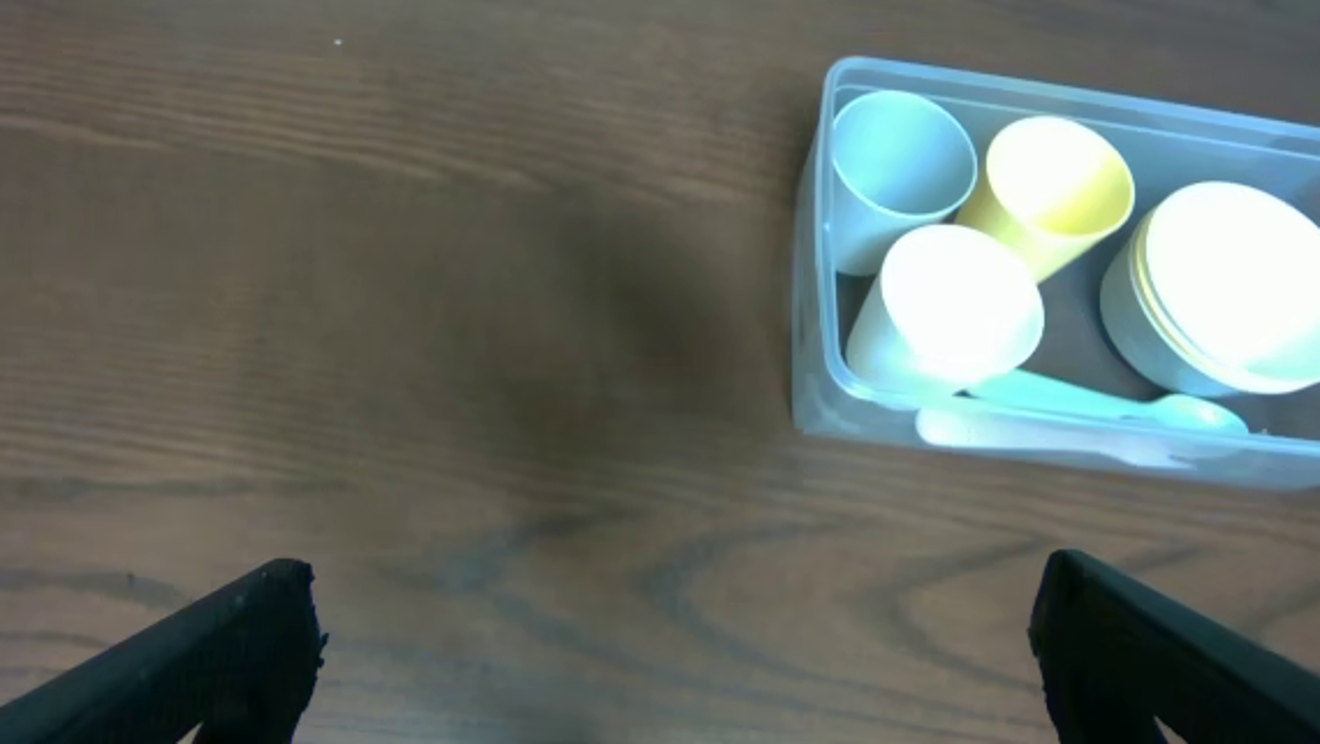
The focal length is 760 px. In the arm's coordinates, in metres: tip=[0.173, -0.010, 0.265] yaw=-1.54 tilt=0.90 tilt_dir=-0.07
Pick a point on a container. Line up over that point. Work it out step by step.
Container: pixel (1286, 455)
Where the gripper would land: (577, 654)
Offset right in the image ≈ 0.307 m
Offset up in the image ≈ 0.083 m
Image right, in the arm's axes = (cos(yaw), sin(yaw)) = (cos(-1.54), sin(-1.54)) = (0.031, -1.000)
Image up, in the arm's axes = (-sin(yaw), cos(yaw)) = (1.000, 0.031)
Move = offset right × image right + offset up × image up = 0.307 × (0.031, -1.000) + 0.083 × (1.000, 0.031) = (0.093, -0.304) m
Target = tip + move = (0.173, -0.010) + (0.093, -0.304) = (0.266, -0.314) m
Length of the move = √(0.093² + (-0.304)²) = 0.318 m
Already lined up (within 0.02 m)? 0.318 ≥ 0.02, so no
